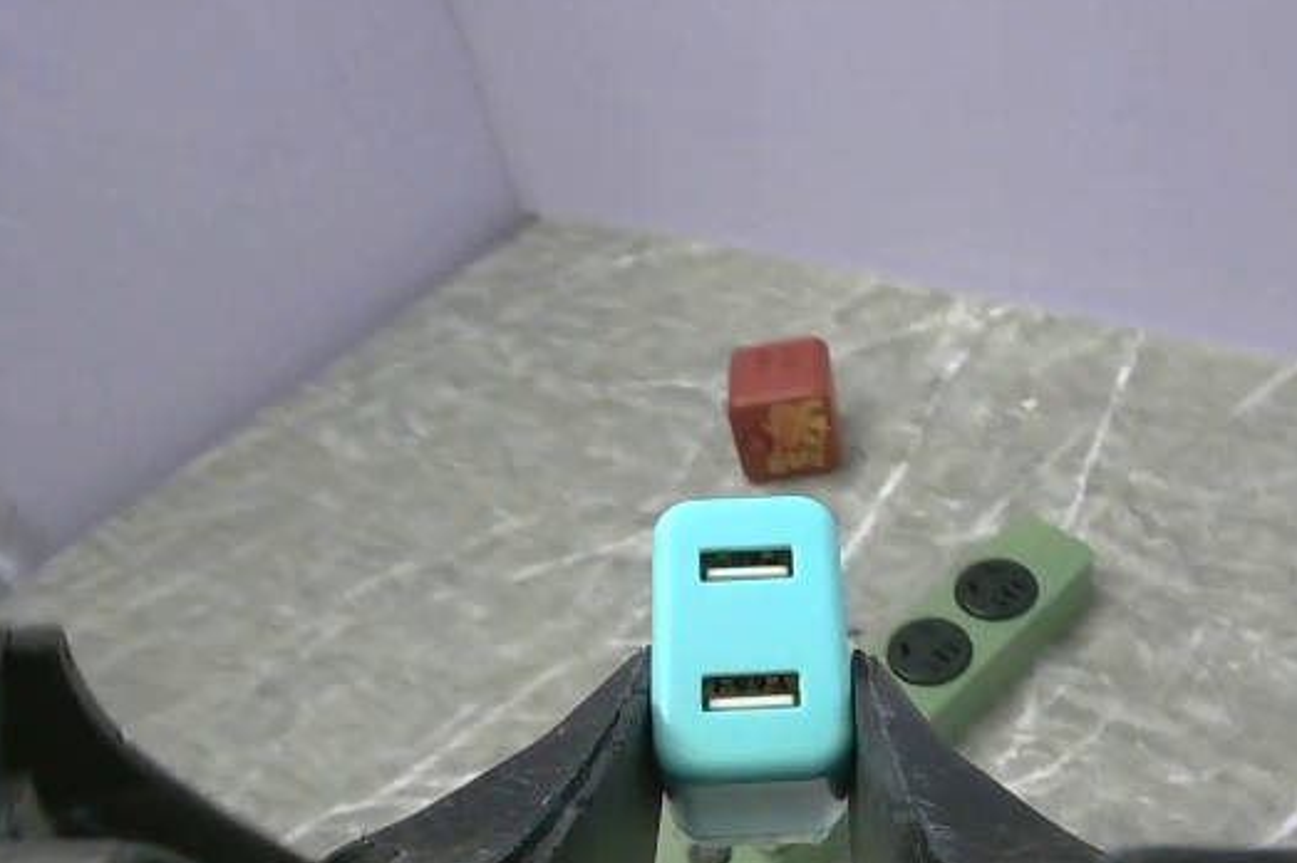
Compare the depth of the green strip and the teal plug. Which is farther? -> the green strip
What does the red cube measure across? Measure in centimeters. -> approx. 5.5 cm
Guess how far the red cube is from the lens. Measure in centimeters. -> approx. 51.8 cm
